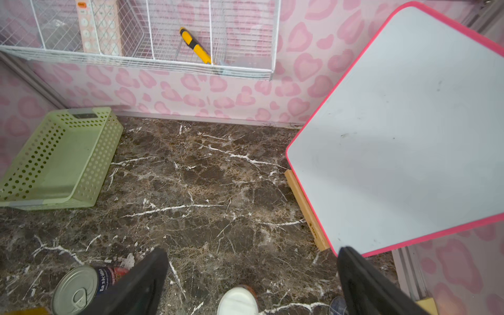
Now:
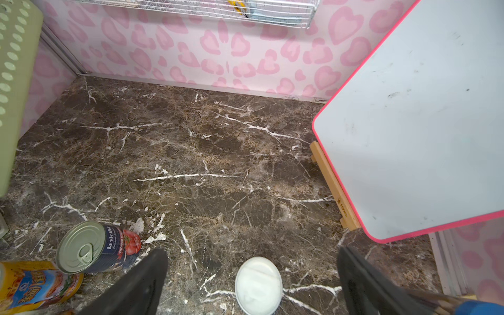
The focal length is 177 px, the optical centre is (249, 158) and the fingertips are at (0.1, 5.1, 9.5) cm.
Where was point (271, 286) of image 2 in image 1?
[249, 313]
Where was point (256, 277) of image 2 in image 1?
[235, 306]
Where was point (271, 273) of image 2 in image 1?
[247, 302]
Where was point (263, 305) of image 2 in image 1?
out of view
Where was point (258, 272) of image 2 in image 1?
[237, 302]
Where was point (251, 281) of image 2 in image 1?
[230, 310]
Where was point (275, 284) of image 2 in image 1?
[251, 312]
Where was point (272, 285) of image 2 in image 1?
[249, 312]
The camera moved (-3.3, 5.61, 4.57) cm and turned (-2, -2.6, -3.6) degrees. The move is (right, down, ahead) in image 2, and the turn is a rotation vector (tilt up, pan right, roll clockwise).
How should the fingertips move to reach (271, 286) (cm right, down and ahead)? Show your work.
Same point in image 1: (249, 313)
Lens distortion: small
With the camera's turn undone = (249, 313) rotated by (2, 2.6, 3.6) degrees = (248, 302)
Disparity in x = 248 − 271 = -23 px
Pixels from centre = 248 − 249 = -1 px
Depth = (focal length × move right − pixels from centre × move ahead) ÷ disparity = (177 × (-3.3) − (-1) × 4.57) ÷ (-23) = (-584.1 − (-4.57)) ÷ (-23) = -579.53 ÷ (-23) = 25.2 cm
Right of the camera ≈ 3.0 cm
Down from the camera ≈ 17.1 cm
Offset = (right, down, depth) − fingertips = (3.0, 17.1, 25.2) − (0.1, 5.1, 9.5) = (2.9, 12.0, 15.7) cm
Between the fingers? no
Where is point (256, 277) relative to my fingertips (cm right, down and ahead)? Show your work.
Same point in image 1: (235, 306)
Lens distortion: small
With the camera's turn undone = (235, 306) rotated by (2, 2.6, 3.6) degrees = (235, 294)
Disparity in x = 235 − 256 = -21 px
Pixels from centre = 235 − 249 = -14 px
Depth = (focal length × move right − pixels from centre × move ahead) ÷ disparity = (177 × (-3.3) − (-14) × 4.57) ÷ (-21) = (-584.1 − (-63.98)) ÷ (-21) = -520.12 ÷ (-21) = 24.8 cm
Right of the camera ≈ 1.0 cm
Down from the camera ≈ 15.6 cm
Offset = (right, down, depth) − fingertips = (1.0, 15.6, 24.8) − (0.1, 5.1, 9.5) = (0.9, 10.5, 15.3) cm
Between the fingers? no
